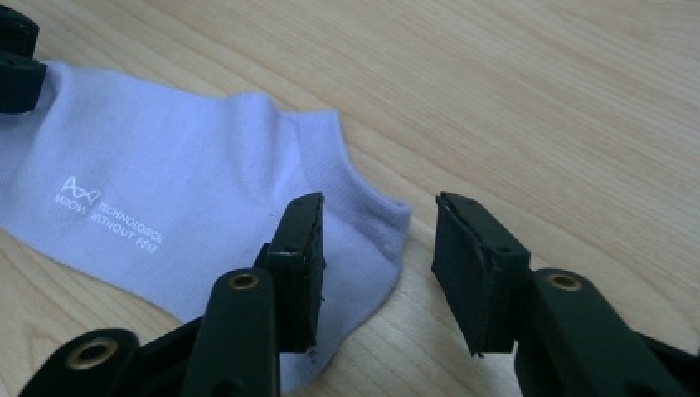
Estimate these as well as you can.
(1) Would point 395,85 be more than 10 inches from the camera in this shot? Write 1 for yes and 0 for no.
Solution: 0
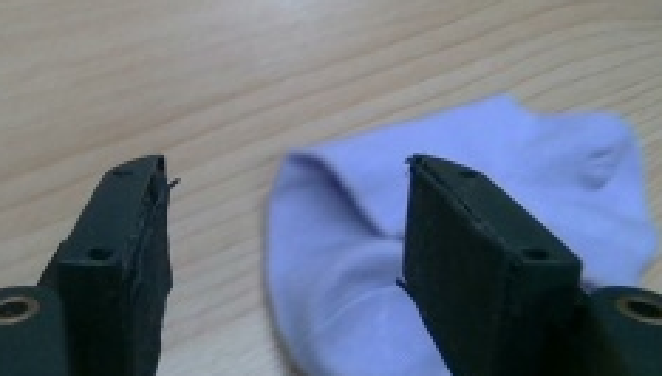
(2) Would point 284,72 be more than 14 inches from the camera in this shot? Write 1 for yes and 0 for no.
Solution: 0
